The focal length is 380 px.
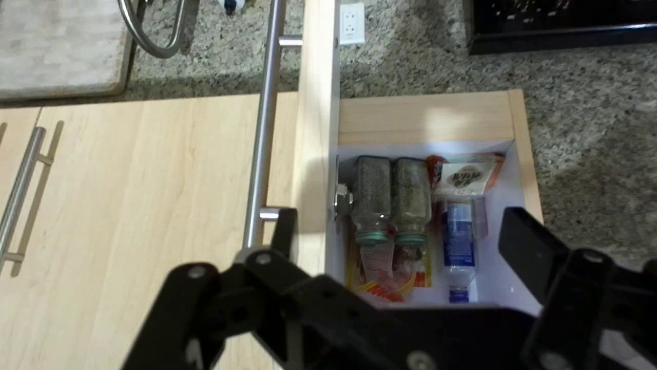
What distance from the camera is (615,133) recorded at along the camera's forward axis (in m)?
0.736

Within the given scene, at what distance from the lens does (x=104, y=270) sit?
1.455 feet

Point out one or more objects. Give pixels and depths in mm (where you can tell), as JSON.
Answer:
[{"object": "blue-labelled bottle", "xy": [460, 236], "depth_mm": 623}, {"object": "handle", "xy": [264, 117]}]

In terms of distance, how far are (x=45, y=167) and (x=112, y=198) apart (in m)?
0.120

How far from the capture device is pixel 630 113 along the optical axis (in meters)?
0.746

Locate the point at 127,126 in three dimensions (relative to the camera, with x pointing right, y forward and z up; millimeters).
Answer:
(-279, 515, 80)

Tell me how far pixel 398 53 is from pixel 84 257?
726 millimetres

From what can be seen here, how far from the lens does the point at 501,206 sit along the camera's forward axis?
0.518 meters

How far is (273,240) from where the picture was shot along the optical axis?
0.127 m

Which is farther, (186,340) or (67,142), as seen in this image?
(67,142)

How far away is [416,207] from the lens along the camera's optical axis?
0.499 meters

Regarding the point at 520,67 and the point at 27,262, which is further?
the point at 520,67

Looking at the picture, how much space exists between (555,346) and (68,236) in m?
0.541

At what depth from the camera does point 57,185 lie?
49.7 centimetres

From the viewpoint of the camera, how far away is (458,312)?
0.312 ft

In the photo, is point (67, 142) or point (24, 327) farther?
point (67, 142)

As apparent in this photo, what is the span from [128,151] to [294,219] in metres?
0.443

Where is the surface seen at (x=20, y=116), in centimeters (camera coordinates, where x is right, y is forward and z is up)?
(-45.3, 55.0, 10.0)
